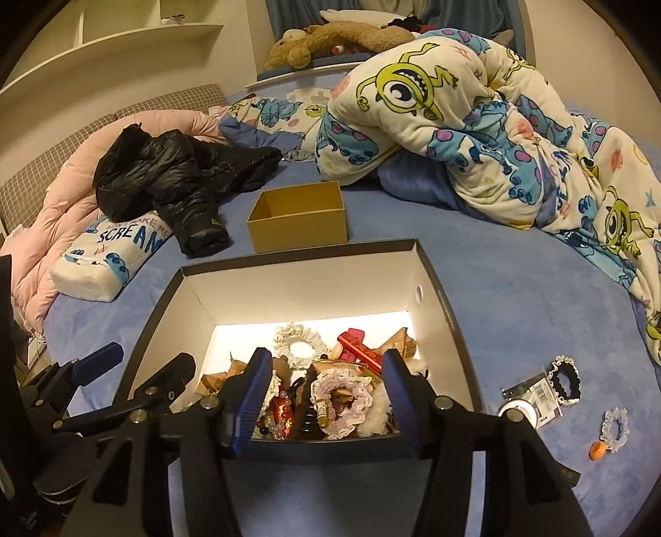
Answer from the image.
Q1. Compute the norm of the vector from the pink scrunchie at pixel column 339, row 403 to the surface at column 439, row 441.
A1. 17.6 centimeters.

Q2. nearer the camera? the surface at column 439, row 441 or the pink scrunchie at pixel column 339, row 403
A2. The surface at column 439, row 441.

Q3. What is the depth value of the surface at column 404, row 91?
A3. 40.2 centimeters.

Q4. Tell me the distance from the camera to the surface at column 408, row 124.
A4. 44.0 centimeters.

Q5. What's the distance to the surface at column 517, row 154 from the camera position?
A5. 41.2 centimeters.

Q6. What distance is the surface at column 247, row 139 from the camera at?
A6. 110.3 centimeters.

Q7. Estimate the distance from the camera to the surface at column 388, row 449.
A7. 15.7 centimeters.

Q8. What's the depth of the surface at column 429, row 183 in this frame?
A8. 55.3 centimeters.

